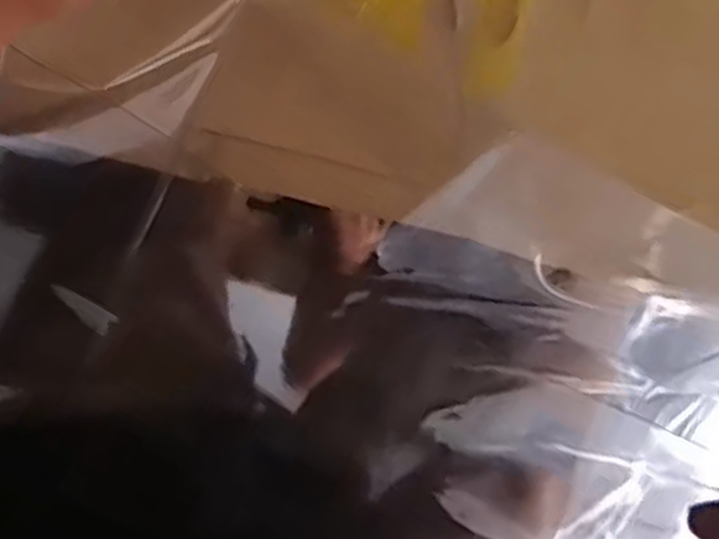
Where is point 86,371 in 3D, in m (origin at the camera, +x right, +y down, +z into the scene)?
(-0.174, 0.062, 0.536)

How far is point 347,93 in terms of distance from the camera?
12.16 inches

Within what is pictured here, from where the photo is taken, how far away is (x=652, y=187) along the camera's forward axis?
320 mm

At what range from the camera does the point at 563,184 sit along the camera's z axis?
31.8cm

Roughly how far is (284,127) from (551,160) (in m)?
0.101

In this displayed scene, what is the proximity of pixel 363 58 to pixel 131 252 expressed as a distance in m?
0.323

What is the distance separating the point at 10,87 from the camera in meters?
0.201

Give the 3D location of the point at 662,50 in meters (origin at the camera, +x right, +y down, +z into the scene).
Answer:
(0.117, -0.086, 0.327)

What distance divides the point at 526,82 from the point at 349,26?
0.233ft

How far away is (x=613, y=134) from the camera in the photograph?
32.2cm

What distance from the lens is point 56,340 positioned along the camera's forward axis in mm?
542

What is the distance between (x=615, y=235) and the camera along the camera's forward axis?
0.318 m

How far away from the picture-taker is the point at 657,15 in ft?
1.077

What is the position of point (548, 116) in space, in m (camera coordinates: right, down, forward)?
(0.071, -0.059, 0.320)

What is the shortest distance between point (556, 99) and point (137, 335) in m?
0.334

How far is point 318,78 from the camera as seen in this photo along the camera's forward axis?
0.306 meters
